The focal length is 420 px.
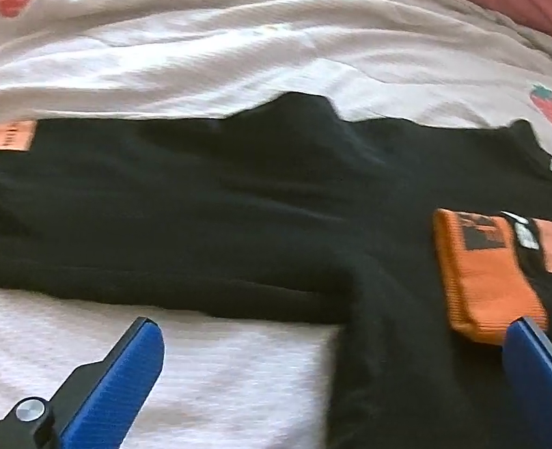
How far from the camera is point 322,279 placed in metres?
0.198

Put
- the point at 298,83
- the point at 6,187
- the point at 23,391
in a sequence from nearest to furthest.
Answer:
the point at 23,391, the point at 6,187, the point at 298,83

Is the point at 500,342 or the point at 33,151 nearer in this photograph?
the point at 500,342

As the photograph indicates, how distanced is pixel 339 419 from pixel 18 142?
255mm

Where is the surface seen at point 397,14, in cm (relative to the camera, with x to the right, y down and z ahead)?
(12.2, -21.9, 38.6)

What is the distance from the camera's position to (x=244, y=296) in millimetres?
193

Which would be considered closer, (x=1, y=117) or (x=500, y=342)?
(x=500, y=342)

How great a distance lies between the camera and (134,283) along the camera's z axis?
0.633ft

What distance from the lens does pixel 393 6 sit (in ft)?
1.255

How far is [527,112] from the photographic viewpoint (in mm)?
359

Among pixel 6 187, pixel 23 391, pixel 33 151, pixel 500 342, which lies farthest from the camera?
pixel 33 151

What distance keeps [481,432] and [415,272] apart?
9.1 cm

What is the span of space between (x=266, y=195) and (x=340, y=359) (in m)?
0.099

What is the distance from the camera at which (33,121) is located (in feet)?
0.844

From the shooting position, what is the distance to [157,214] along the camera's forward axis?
0.223m

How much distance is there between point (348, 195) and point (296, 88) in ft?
0.412

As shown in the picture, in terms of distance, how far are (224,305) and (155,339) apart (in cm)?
8.2

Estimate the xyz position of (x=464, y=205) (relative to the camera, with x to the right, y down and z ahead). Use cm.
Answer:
(12.2, -1.2, 25.5)

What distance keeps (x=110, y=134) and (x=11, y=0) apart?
0.205 metres

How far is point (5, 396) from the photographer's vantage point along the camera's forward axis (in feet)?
0.504

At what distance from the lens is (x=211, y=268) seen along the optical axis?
0.199 meters

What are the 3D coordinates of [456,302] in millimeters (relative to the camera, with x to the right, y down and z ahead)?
(96, 43, 208)

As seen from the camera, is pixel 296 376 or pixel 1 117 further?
pixel 1 117
